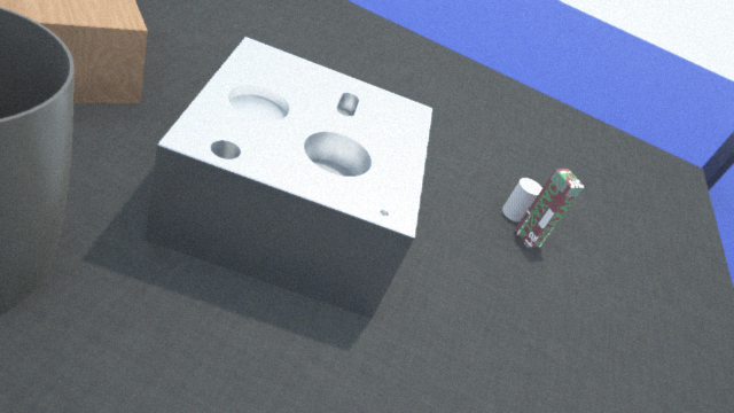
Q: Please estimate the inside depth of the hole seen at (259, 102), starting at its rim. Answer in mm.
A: 6
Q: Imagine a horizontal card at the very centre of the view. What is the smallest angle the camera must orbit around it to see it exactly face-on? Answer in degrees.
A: 52
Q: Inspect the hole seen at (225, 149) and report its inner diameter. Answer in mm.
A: 14
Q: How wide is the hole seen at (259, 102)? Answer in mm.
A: 32
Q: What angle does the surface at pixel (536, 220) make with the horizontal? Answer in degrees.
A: 90
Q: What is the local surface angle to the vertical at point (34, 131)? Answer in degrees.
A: 0
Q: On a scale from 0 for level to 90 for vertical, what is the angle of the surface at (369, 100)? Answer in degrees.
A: 0
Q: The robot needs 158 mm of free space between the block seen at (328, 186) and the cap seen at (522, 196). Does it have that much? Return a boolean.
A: false
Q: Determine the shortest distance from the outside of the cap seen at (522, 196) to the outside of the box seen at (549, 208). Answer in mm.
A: 7
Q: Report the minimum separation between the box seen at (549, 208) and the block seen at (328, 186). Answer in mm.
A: 85
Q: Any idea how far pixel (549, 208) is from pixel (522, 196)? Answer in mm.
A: 28
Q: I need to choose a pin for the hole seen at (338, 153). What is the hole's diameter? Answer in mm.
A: 36
